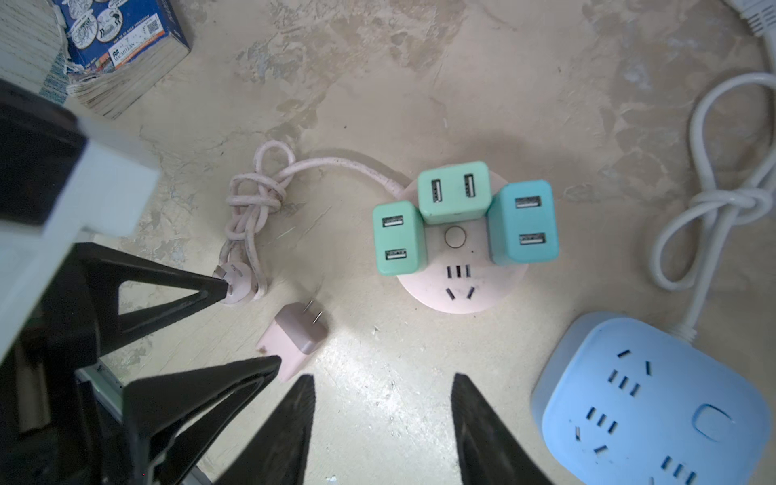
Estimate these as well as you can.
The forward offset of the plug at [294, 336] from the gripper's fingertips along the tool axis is 102 mm.
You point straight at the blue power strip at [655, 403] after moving 159 mm to the right and 64 mm down.
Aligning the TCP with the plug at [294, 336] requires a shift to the left.
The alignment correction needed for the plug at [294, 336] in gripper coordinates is 69 mm to the left and 76 mm down.
